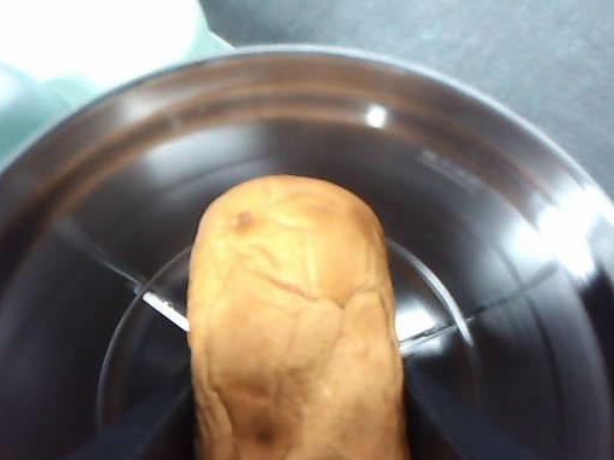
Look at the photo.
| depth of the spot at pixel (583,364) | 121 millimeters |
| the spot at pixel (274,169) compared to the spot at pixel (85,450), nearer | The spot at pixel (85,450) |
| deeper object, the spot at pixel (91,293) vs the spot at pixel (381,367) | The spot at pixel (91,293) |
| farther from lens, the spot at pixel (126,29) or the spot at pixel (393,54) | The spot at pixel (393,54) |
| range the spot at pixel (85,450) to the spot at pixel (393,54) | 239 millimeters |
